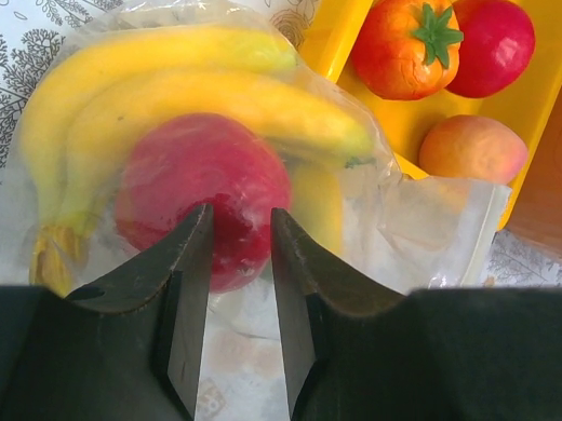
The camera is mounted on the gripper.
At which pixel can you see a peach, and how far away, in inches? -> 474,149, 13 in
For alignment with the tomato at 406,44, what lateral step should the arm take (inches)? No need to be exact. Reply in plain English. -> The left-right offset of the tomato at 406,44 with respect to the end effector is 4 in to the right.
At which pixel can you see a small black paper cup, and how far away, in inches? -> I can't answer that: there isn't a small black paper cup in the photo.
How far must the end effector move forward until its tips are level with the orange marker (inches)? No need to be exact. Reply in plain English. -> I can't see the orange marker here.
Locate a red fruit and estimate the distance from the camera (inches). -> 491,44, 12 in
